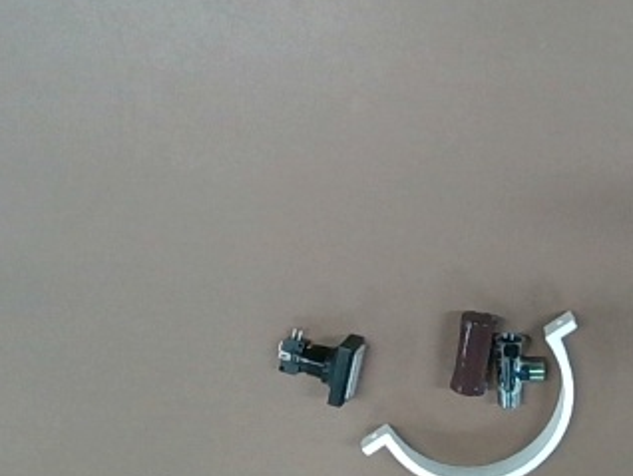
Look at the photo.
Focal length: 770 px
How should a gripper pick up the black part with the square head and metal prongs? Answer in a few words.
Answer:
Grip its body, avoiding the prongs
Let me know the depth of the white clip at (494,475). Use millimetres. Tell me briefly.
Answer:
612 mm, roughly.
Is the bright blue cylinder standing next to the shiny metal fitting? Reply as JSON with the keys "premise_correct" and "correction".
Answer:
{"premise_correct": false, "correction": "The cylinder beside the metal fitting is dark reddish-brown, not bright blue, and it appears to be lying on its side."}
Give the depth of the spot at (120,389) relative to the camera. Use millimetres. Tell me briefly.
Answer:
About 661 mm from the camera.
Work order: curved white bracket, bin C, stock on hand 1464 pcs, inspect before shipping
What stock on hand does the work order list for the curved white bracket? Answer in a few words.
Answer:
1464 pcs
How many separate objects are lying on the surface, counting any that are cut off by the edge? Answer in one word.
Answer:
Four
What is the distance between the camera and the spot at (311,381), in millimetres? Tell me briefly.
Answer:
I'd estimate 635 mm.
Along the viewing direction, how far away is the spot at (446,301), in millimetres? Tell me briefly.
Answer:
Around 604 mm.
